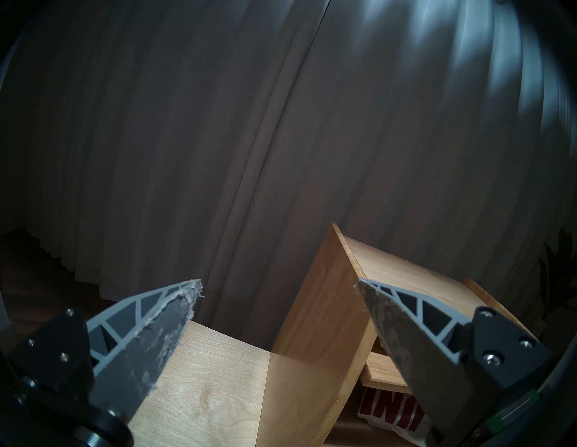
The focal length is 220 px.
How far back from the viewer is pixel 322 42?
84.8cm

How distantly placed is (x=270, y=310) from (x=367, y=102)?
1130 millimetres

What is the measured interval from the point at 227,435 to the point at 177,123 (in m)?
1.129

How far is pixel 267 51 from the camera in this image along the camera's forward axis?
0.862 metres

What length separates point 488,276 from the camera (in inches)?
38.89

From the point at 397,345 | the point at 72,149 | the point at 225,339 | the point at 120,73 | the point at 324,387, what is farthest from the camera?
the point at 72,149

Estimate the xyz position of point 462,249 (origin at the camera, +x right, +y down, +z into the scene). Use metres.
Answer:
(0.874, 0.136, 0.969)

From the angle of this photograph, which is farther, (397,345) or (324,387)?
(324,387)

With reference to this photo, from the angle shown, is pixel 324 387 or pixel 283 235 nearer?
pixel 324 387

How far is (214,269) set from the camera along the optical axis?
1.117 m

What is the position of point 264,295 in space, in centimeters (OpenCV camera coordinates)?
(-10.6, 38.9, 115.5)

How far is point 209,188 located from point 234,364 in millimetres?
768

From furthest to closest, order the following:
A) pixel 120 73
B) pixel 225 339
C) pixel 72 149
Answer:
pixel 72 149 > pixel 120 73 > pixel 225 339

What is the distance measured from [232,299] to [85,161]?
1129 millimetres

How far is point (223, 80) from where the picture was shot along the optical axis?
90.4 cm

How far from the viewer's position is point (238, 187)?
3.320 feet

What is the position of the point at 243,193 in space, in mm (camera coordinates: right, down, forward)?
(-192, -136, 1015)

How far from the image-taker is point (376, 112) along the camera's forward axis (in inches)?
36.00

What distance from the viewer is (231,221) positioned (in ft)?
3.451

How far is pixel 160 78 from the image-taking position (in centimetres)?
91.6

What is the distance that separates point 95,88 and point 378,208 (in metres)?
1.607

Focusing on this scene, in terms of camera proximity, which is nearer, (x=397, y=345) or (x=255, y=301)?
(x=397, y=345)

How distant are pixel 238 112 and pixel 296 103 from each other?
25.8 cm
